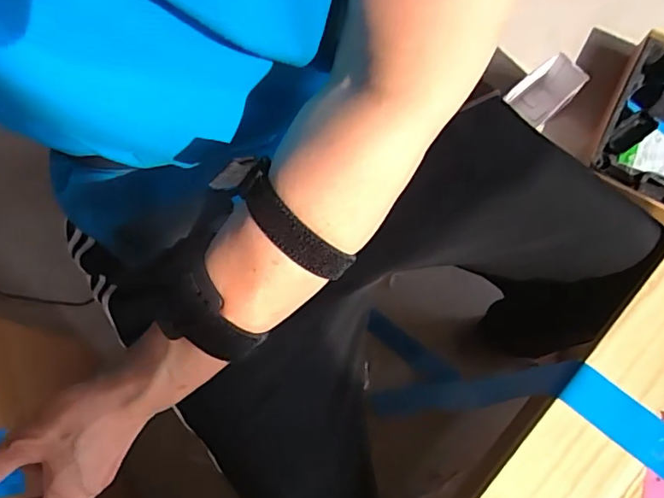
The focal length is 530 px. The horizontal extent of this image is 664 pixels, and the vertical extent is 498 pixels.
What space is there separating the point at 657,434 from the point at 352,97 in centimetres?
40.8

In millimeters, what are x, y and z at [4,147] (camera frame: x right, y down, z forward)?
(-688, -211, 1108)

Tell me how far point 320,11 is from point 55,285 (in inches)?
40.72

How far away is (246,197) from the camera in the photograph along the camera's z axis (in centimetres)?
26.1

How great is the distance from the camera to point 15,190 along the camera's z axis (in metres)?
1.104

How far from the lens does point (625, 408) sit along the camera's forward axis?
0.465 m

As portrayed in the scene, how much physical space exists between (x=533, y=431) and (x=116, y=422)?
33.9 centimetres

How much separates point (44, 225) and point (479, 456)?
0.976 meters

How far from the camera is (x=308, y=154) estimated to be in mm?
241

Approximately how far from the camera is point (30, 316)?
0.832 m

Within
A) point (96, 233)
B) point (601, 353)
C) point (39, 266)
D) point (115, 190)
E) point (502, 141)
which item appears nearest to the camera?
point (115, 190)

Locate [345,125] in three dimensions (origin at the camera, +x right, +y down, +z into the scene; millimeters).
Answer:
(5, -52, 231)

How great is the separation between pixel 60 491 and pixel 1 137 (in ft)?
3.453

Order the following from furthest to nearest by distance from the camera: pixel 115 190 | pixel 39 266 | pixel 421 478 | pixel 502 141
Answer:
pixel 39 266
pixel 421 478
pixel 502 141
pixel 115 190

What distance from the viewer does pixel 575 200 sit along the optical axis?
501 mm

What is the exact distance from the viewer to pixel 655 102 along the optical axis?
1101 millimetres

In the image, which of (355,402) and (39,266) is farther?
(39,266)

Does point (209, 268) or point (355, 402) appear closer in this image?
point (209, 268)

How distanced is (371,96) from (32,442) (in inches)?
9.72

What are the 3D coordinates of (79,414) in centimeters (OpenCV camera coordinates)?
(-13.5, 8.9, 27.6)

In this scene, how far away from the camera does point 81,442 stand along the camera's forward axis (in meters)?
0.275

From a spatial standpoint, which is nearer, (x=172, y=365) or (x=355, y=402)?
(x=172, y=365)

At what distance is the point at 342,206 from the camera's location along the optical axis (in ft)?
0.776
